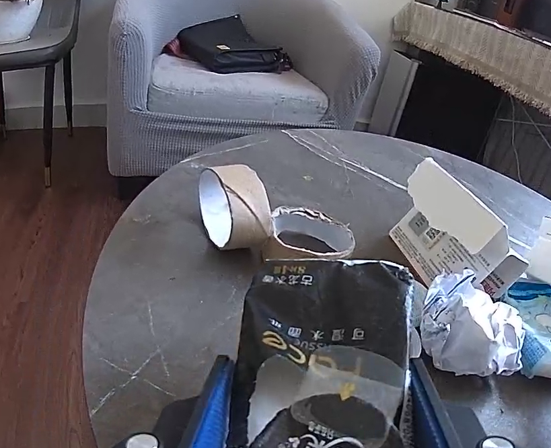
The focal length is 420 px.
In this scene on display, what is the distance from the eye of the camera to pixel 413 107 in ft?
4.921

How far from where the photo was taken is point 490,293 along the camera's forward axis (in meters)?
0.217

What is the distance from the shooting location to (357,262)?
0.126m

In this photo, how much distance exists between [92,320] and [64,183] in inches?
46.60

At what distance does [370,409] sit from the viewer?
9.2 centimetres

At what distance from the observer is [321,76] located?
1134mm

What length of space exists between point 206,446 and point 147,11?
1.064m

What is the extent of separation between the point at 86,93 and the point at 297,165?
1438 millimetres

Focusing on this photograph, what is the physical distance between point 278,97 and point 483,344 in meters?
0.965

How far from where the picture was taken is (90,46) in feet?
4.412

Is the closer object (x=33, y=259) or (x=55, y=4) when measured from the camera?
(x=33, y=259)

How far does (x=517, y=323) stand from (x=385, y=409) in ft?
0.361

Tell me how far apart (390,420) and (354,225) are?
18.9 cm

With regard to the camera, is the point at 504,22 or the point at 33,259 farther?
the point at 504,22

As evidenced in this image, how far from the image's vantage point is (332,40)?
109.4cm

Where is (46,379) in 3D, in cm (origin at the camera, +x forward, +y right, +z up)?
(65.0, -43.7, -27.5)

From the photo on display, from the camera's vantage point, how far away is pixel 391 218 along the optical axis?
0.288 m

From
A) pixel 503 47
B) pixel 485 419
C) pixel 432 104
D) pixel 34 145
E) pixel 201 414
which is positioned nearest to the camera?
pixel 201 414

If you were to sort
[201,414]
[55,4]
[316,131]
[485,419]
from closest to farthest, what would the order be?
[201,414]
[485,419]
[316,131]
[55,4]

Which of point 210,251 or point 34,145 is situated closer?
point 210,251

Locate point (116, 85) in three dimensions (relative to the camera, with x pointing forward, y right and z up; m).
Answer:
(0.905, -0.384, 0.337)

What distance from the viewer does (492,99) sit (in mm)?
1505

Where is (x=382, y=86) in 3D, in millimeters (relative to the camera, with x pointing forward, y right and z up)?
(1641, 438, 589)
